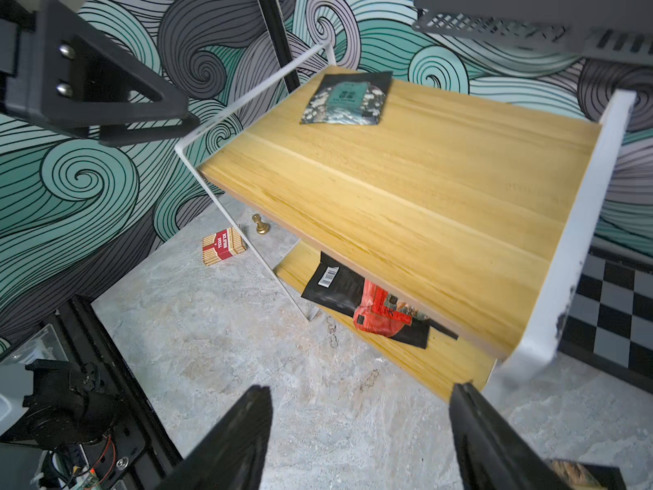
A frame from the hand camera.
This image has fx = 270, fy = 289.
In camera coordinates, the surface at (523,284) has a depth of 14 centimeters.
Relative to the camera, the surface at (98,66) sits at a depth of 21 centimeters.
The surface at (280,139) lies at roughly 26 centimeters from the camera.
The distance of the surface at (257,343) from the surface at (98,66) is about 42 centimeters.
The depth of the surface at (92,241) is 66 centimeters.
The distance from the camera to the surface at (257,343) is 52 centimeters.
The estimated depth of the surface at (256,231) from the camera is 66 centimeters.
